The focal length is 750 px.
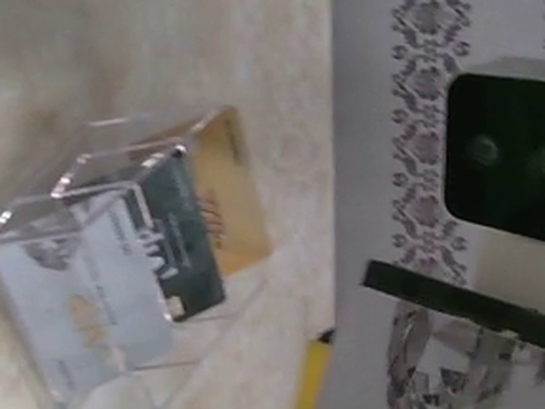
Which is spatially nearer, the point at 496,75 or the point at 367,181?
the point at 496,75

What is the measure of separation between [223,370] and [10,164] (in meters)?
0.235

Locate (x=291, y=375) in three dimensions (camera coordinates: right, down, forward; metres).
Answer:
(0.014, 0.137, 0.598)

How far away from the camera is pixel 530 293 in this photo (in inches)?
7.97

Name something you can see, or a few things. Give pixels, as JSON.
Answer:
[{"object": "clear box", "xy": [111, 278]}]

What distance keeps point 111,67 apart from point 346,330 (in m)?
0.229

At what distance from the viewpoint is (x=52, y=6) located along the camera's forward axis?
1.045 feet

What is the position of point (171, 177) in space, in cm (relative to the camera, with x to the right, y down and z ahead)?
(-4.3, -1.1, 31.4)

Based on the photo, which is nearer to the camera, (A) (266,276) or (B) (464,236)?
(A) (266,276)

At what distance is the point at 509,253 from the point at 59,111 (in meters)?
0.206

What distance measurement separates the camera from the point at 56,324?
0.303 metres

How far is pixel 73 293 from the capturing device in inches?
11.78

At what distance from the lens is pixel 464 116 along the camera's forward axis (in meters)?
0.196

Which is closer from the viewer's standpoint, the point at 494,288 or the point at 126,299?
the point at 494,288

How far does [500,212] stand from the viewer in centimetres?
19.6

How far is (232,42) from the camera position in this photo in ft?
1.582

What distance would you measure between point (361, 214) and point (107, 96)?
417mm

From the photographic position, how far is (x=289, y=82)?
1.878ft
